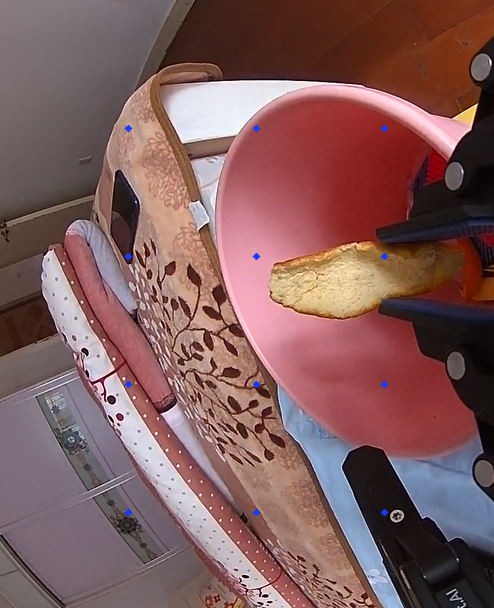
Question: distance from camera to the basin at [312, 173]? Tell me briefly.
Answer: Maybe 239 mm.

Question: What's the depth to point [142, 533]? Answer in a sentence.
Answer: That's 2392 mm.

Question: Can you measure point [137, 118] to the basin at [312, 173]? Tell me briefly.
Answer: 280 mm

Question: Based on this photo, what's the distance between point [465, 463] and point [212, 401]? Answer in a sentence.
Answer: That's roughly 369 mm.

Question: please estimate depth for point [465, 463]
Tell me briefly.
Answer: Roughly 182 mm from the viewpoint.

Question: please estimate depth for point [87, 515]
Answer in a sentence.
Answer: I'd say 2213 mm.

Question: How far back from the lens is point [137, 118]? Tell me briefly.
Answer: Estimated at 392 mm.

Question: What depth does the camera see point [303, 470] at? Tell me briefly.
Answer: 447 mm, roughly.

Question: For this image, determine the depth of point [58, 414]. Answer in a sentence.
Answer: It's about 2243 mm away.

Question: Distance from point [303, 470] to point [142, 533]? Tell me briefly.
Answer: 2729 mm or so.

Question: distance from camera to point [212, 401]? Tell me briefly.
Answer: Roughly 499 mm from the viewpoint.

